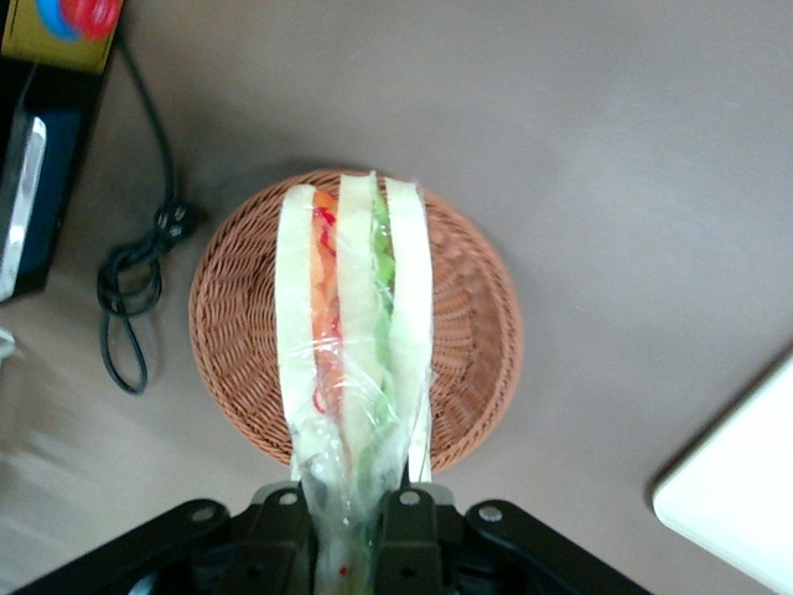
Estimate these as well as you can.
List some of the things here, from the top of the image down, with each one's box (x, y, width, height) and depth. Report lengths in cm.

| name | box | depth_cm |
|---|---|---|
| yellow box | [0, 0, 113, 74] | 32.9 |
| black power cord | [97, 33, 101, 361] | 47.7 |
| brown wicker basket | [190, 170, 333, 301] | 43.7 |

